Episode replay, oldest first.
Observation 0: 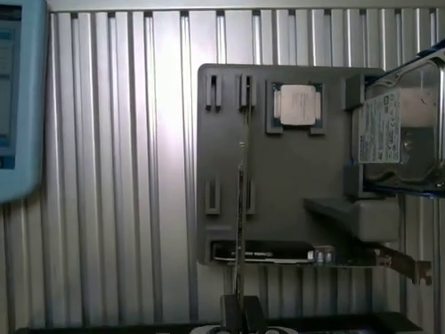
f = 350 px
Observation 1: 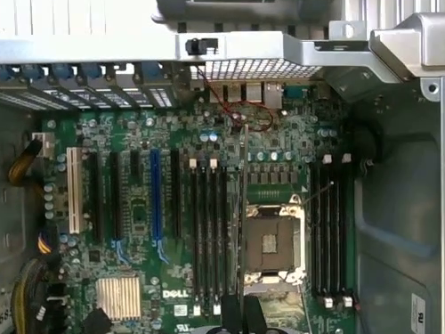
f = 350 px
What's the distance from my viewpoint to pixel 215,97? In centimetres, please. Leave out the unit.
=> 35.0
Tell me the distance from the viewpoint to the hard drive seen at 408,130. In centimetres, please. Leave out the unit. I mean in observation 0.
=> 27.9
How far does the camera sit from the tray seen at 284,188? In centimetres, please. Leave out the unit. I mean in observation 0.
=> 38.4
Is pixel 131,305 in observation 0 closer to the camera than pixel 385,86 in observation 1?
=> no
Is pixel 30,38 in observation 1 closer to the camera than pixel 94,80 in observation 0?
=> yes
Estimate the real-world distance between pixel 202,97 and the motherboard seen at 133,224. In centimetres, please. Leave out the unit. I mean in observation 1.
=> 14.9
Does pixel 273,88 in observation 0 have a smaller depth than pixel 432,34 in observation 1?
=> no
